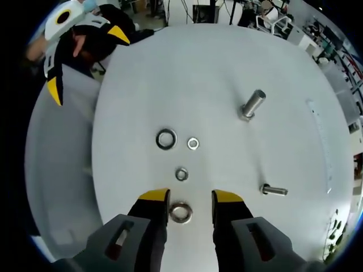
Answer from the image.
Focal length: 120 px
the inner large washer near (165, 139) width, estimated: 3.4 cm
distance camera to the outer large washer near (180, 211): 15.7 cm
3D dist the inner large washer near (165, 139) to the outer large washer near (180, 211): 11.6 cm
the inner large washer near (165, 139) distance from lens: 19.0 cm
